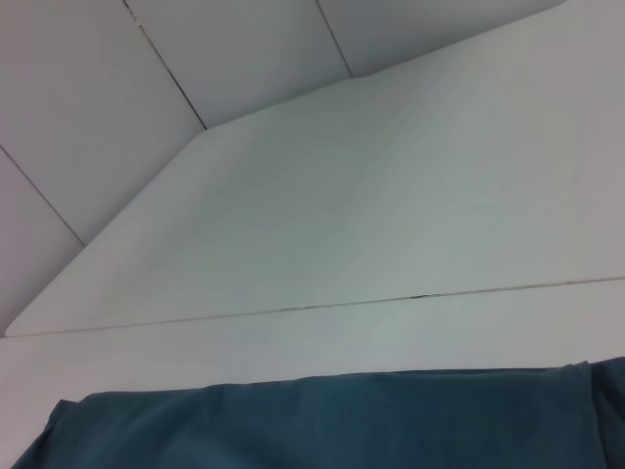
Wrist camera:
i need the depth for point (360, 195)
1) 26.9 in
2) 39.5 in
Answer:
1
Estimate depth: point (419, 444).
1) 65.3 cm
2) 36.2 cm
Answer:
2
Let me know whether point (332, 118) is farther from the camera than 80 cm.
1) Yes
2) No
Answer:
1
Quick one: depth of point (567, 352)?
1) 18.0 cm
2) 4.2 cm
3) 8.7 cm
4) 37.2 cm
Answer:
4
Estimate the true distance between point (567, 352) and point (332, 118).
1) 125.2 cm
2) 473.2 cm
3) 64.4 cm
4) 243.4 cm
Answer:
3
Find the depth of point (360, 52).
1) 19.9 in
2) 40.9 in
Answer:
2
